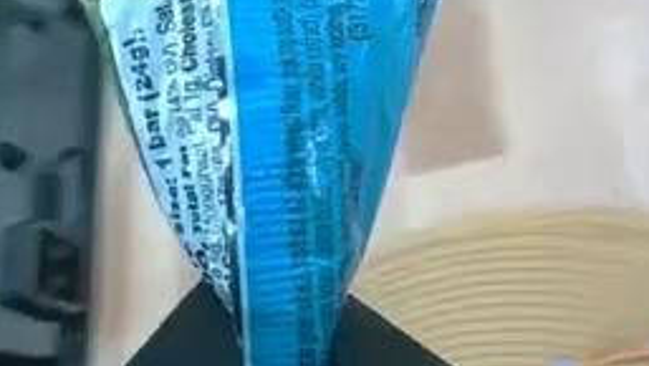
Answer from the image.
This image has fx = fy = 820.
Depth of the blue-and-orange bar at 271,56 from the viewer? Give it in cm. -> It's about 8.0cm away.
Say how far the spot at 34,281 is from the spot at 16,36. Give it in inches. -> Around 62.0in, point to point.
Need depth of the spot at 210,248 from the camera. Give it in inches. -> 3.3in from the camera.
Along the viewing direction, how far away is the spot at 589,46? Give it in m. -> Maybe 0.381m.
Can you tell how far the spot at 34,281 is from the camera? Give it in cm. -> The camera is 40.2cm from the spot at 34,281.
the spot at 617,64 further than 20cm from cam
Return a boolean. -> True
